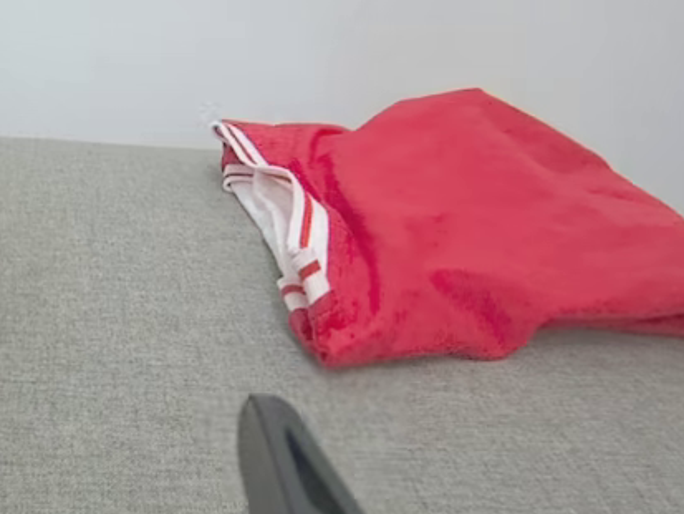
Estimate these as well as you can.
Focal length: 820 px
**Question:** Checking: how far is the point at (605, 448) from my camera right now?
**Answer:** approximately 0.287 meters

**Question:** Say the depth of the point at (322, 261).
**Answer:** approximately 0.302 meters

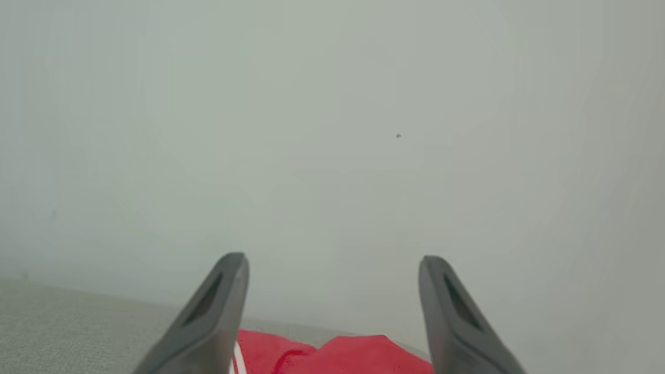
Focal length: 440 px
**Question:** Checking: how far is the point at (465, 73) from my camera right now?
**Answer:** approximately 0.540 meters

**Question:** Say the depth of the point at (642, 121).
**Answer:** approximately 0.588 meters

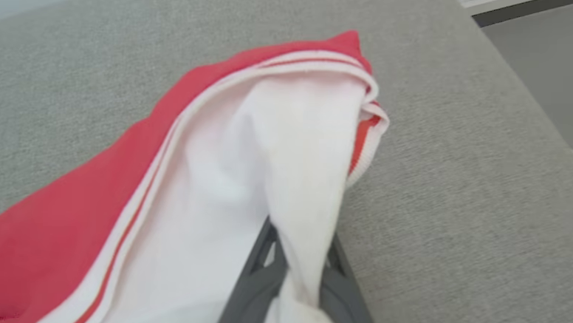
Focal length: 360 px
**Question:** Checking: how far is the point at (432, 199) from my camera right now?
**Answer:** approximately 0.203 meters

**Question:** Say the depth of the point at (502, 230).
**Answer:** approximately 0.191 meters

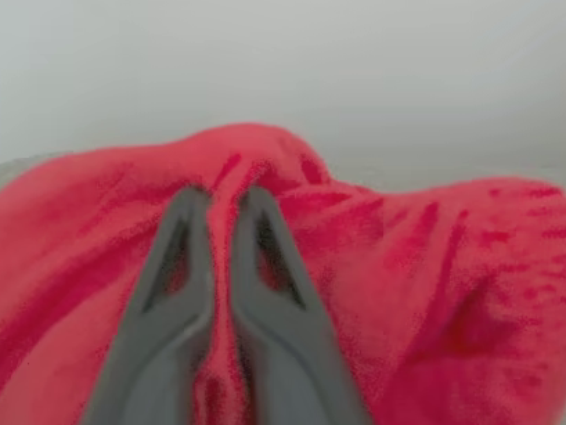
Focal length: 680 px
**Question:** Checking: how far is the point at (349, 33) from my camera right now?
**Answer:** approximately 0.476 meters

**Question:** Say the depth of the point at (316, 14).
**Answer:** approximately 0.464 meters

